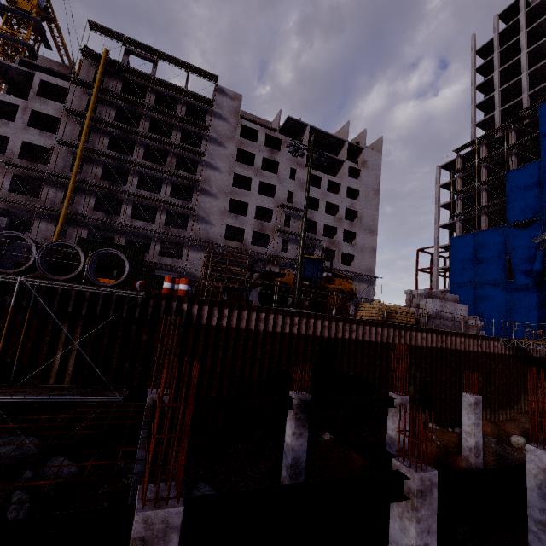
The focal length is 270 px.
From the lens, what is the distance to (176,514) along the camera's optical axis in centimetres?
369

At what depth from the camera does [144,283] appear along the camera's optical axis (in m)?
13.3

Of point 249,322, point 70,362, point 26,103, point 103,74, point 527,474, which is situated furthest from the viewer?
point 103,74

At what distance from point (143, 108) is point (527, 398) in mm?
51551

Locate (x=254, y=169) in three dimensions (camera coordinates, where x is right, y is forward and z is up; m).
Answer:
(-2.79, 41.50, 15.76)

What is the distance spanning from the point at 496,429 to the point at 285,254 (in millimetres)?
30035

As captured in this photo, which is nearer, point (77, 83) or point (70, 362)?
point (70, 362)

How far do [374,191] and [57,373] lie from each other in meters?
51.7

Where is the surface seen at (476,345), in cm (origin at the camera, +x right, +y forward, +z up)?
(1551, 2081, -550)

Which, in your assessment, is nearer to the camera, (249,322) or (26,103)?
(249,322)

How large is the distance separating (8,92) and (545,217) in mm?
69112

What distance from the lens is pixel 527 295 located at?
34.8 m

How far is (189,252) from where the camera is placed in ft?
120

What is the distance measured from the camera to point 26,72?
1254 inches

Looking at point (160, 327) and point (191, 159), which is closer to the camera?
point (160, 327)

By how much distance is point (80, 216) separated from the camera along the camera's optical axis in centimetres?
3064

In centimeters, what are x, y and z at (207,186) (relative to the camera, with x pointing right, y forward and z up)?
(-918, 3841, 1218)

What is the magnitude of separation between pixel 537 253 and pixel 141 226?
49182 mm

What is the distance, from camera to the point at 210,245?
37438mm

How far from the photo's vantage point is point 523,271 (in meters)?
35.4

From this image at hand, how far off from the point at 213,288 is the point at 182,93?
118ft

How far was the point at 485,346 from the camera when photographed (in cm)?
2138

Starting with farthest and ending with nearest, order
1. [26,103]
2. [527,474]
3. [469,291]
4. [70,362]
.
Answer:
[469,291] > [26,103] > [70,362] > [527,474]
